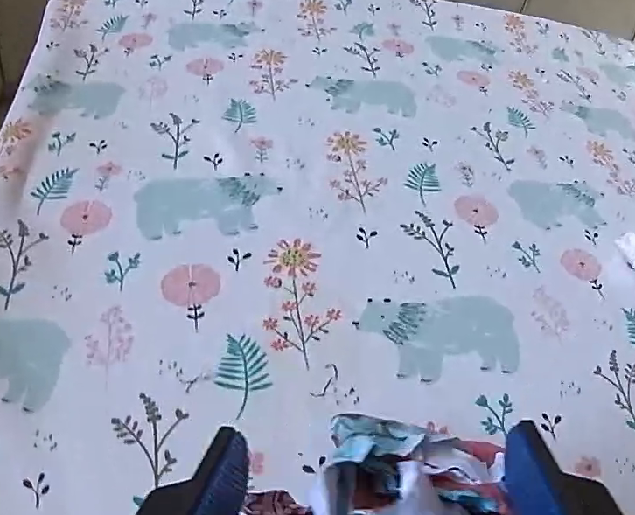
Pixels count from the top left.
Point column 218, row 96 lies at roughly twenty-nine centimetres from the camera.
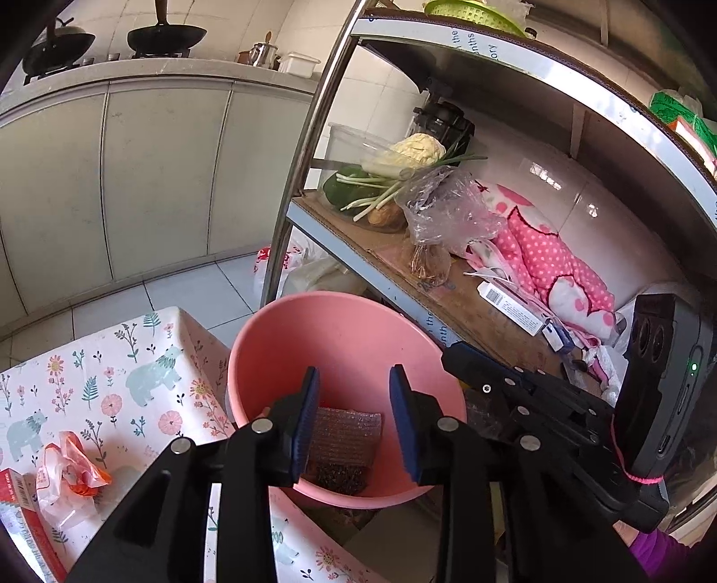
Point column 448, row 384 lies at roughly twenty-eight centimetres from the camera.
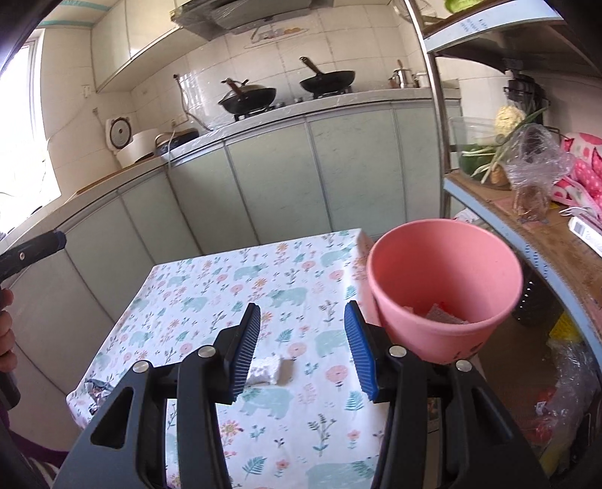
Point column 164, row 163 lies at roughly one hundred one centimetres from the camera.
